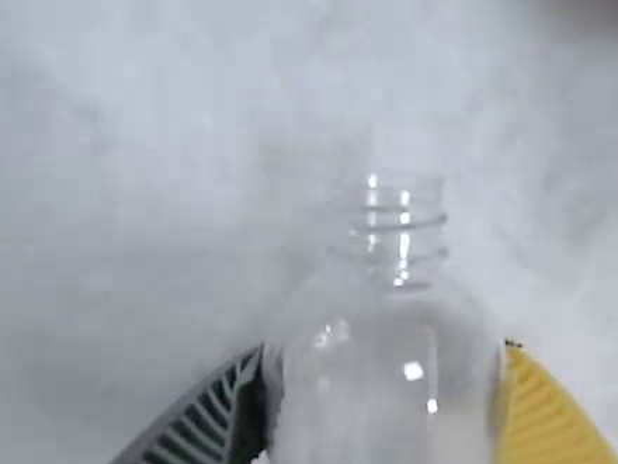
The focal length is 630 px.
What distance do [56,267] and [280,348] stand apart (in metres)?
0.050

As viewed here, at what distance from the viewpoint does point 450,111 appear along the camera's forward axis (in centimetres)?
11.9

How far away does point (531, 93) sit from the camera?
0.382ft

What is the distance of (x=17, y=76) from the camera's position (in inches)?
5.00

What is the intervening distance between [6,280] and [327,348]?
7.0 cm

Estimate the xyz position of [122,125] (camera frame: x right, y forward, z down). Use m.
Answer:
(-0.036, 0.127, -0.020)

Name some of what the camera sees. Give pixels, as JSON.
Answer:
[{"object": "clear bottle", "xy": [391, 395]}]

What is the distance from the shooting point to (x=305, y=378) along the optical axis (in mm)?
121

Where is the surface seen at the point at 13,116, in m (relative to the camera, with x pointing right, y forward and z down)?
(-0.057, 0.129, -0.022)

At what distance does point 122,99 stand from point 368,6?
0.050 m

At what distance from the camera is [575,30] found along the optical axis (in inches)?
4.48

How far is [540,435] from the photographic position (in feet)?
0.327

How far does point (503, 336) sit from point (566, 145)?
0.129 feet

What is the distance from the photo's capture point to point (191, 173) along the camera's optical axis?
5.02 inches

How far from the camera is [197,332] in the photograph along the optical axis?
13.6 cm
